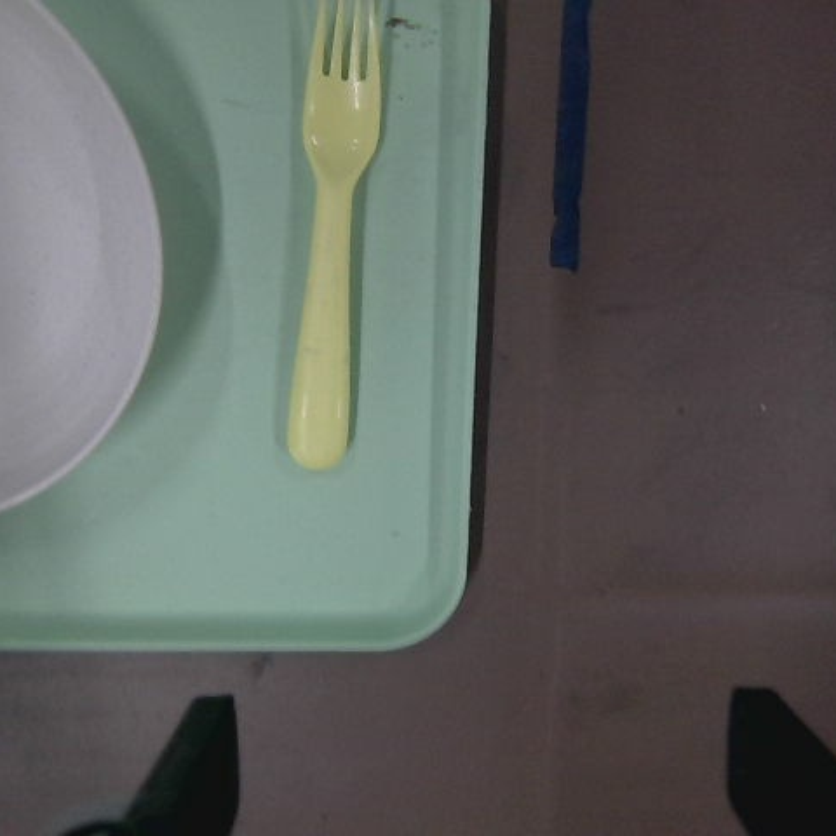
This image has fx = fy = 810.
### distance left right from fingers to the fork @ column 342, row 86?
left: 38 mm

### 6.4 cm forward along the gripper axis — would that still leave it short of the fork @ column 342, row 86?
yes

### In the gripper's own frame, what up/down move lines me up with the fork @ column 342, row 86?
up: 156 mm

